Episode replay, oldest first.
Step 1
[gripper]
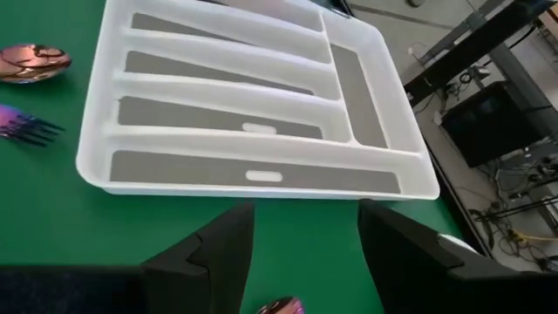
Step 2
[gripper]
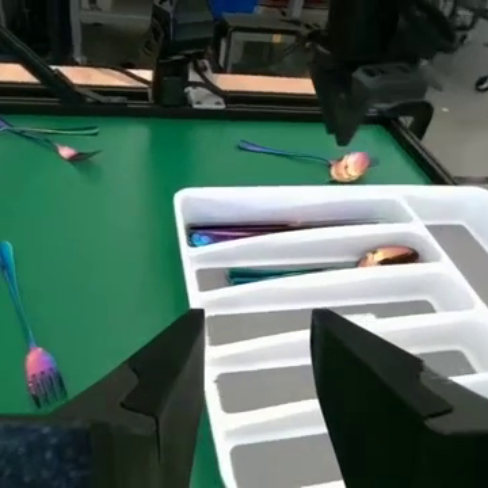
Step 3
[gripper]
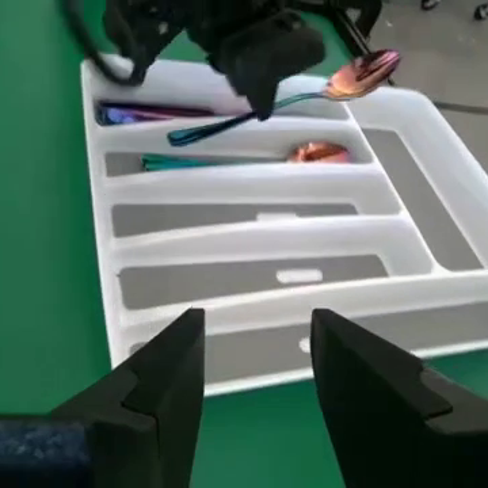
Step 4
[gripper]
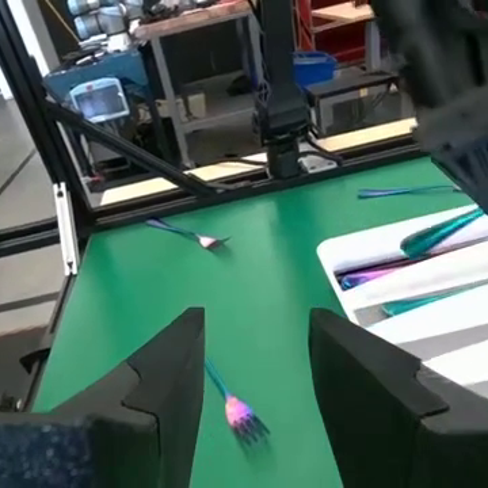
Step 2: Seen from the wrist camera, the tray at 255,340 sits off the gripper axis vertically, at 14.5 cm down.
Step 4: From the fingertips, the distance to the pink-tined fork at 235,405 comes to 31.3 cm.
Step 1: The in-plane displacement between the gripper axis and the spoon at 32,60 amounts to 21.5 cm to the left and 5.0 cm up.
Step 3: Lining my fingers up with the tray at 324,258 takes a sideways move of 8.1 cm to the right.
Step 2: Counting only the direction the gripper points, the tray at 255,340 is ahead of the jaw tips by 21.6 cm.
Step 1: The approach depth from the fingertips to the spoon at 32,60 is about 14.7 cm.
